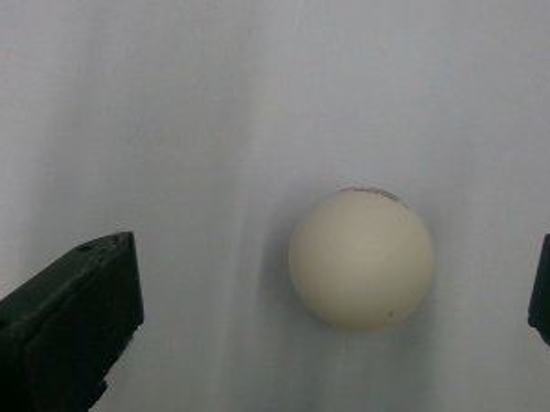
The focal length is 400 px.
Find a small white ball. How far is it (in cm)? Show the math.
Pixel: (361, 247)
Edges: (289, 258), (433, 258)
Apparent size = 433 − 289 = 144 px
Physical size ≈ 3.7 cm
Distance = focal length × physical size / apparent size = 400 × 3.7 / 144 = 10.3 cm
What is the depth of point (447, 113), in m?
0.134
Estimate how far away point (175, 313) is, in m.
0.136
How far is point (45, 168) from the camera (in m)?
0.144
